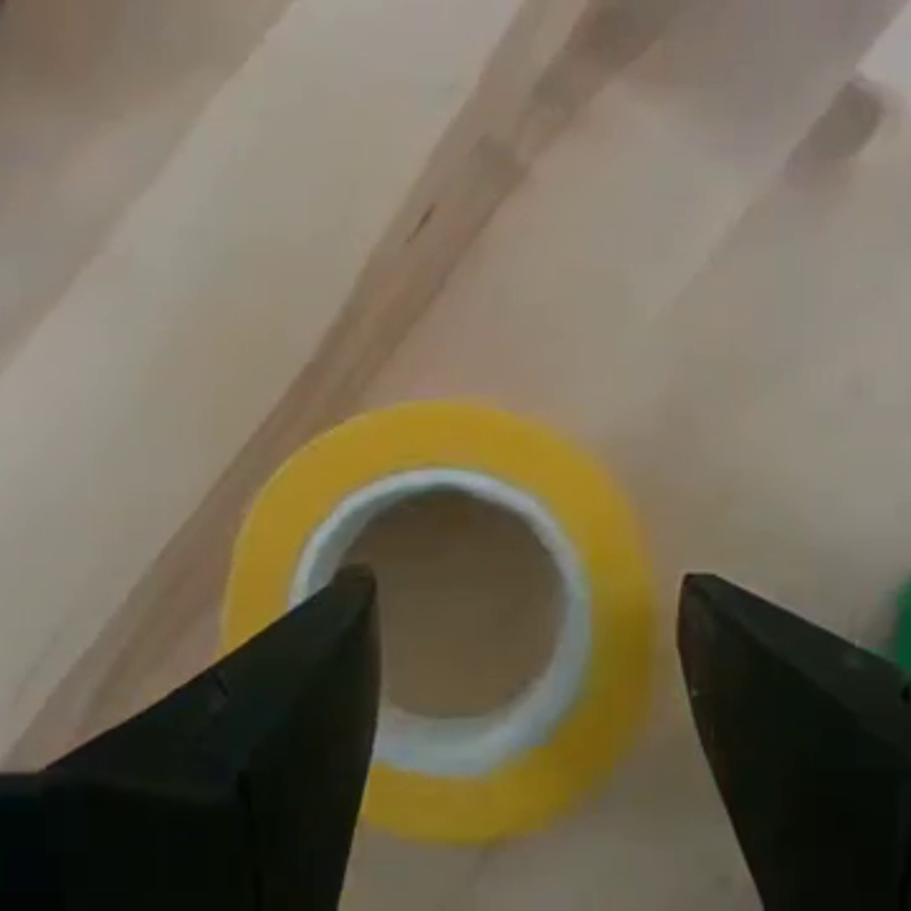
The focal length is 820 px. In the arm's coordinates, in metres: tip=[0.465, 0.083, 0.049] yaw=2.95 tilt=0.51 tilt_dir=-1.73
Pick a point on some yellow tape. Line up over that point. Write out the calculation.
Yellow tape: at (431, 433)
Spot straight below the gripper: (517, 603)
Gap right in the image ≈ -0.015 m
Gap up in the image ≈ 0.030 m
Image right, in the arm's axes = (cos(yaw), sin(yaw)) = (cos(2.95), sin(2.95)) = (-0.982, 0.190)
Image up, in the arm's axes = (-sin(yaw), cos(yaw)) = (-0.190, -0.982)
Move = gap right × image right + gap up × image up = -0.015 × (-0.982, 0.190) + 0.030 × (-0.190, -0.982) = (0.009, -0.032) m
Goal = tip + move = (0.465, 0.083) + (0.009, -0.032) = (0.474, 0.051) m
Distance to move = √(0.009² + (-0.032)²) = 0.033 m
Already lined up (within 0.02 m)? 0.033 ≥ 0.02, so no
